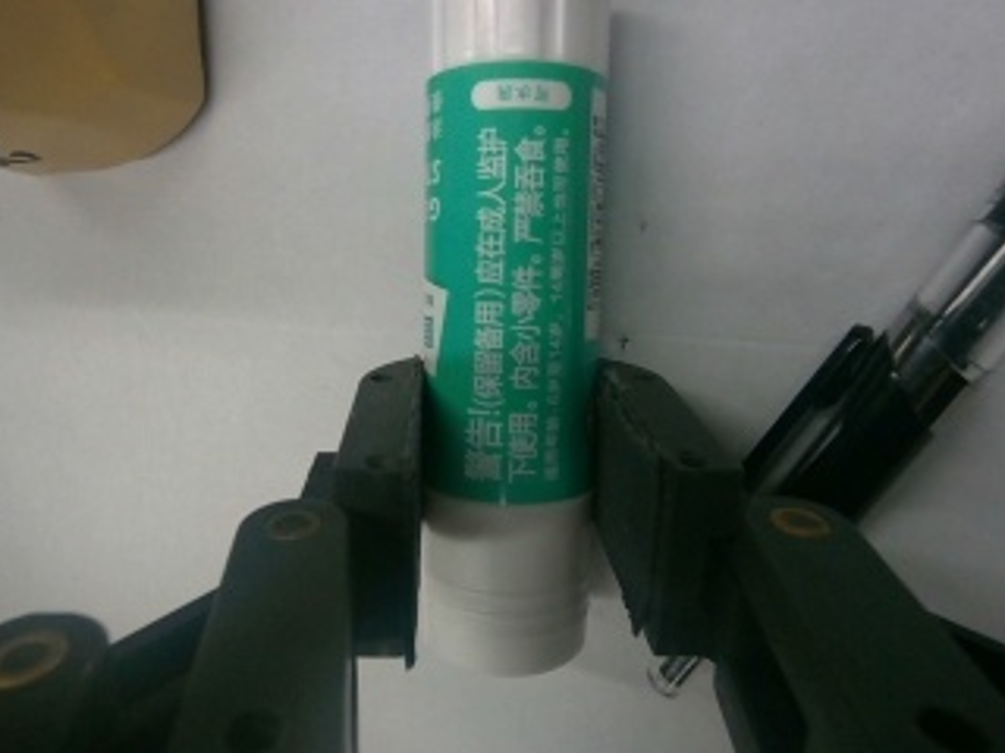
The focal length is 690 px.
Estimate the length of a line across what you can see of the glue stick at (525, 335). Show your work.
Actual size ≈ 2.0 cm
Edge pixels: (424, 333), (594, 338)
Size in pixels = √((594 - 424)² + (338 - 333)²) = 170 px
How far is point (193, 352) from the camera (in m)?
0.156
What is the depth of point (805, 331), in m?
0.093
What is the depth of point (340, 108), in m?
0.126
